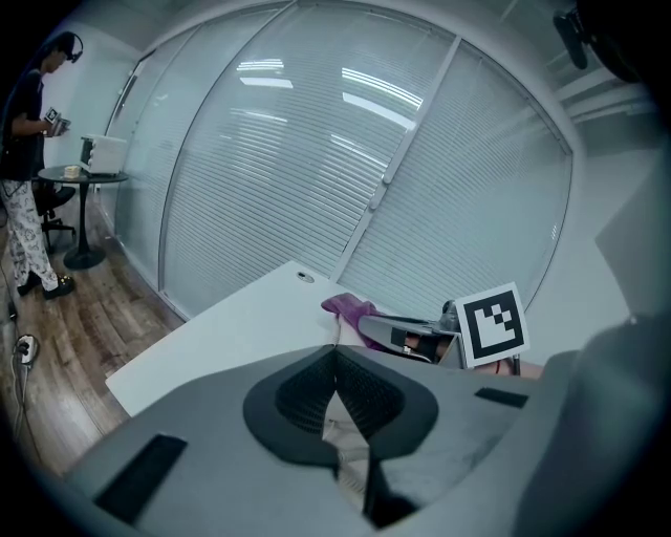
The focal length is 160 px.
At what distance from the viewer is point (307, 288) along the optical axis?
481 mm

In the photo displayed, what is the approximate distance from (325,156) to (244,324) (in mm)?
614

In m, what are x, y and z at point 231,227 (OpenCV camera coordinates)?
(-0.485, -0.187, 0.644)

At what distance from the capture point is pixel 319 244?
62.4 cm

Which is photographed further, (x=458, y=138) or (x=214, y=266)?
(x=214, y=266)

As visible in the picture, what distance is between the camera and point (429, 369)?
0.228ft

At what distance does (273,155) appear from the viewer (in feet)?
1.810

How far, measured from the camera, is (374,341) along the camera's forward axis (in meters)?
0.192

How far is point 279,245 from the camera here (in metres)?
0.641

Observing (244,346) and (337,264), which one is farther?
(337,264)

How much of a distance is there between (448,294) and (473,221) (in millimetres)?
337

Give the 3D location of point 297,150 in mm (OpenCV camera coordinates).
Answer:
(-156, -467, 540)

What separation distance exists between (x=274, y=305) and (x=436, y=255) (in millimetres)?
627

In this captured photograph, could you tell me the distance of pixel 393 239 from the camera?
0.600 meters

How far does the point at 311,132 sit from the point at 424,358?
762 mm

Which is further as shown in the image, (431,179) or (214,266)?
(214,266)

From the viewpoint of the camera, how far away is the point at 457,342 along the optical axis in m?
0.117

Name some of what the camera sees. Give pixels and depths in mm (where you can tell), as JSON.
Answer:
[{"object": "small round table", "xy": [84, 175]}, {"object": "cloth", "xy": [351, 307], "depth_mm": 246}]
